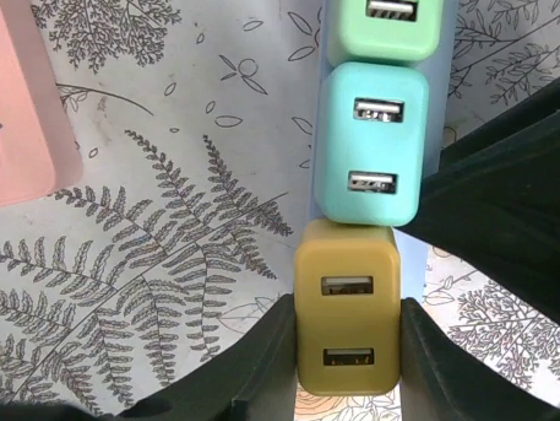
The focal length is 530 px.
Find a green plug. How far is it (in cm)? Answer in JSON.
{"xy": [389, 1], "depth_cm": 12.5}
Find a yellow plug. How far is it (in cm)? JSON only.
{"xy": [349, 320], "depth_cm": 12.6}
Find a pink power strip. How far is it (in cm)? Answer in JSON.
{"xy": [9, 74], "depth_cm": 16.1}
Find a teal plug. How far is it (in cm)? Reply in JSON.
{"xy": [373, 142], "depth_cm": 13.2}
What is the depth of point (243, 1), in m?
0.189
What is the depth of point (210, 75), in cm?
19.3
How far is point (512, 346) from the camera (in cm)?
23.0
